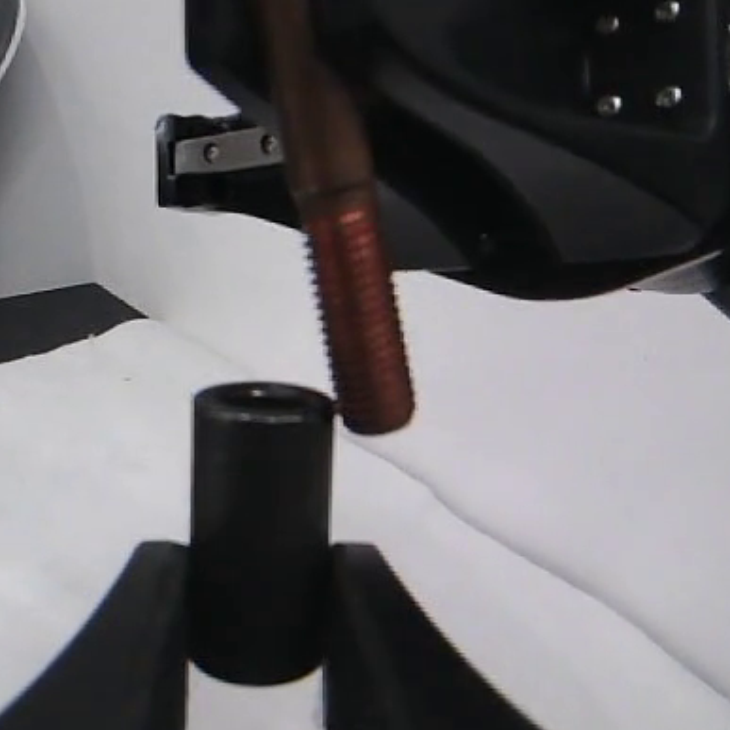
Input: How far should the jaws open to grab the black sleeve near (259, 487)?
Output: about 0.016 m
Input: real length of the black sleeve near (259, 487)?
Output: about 0.035 m
Input: Camera distance of the bolt near (355, 317)?
Output: about 0.103 m
Input: Estimate the distance between the camera and the black sleeve near (259, 487).
Output: about 0.106 m
Input: Could you tell me how far apart the bolt near (355, 317) and the black sleeve near (259, 487) really are?
Output: about 0.022 m
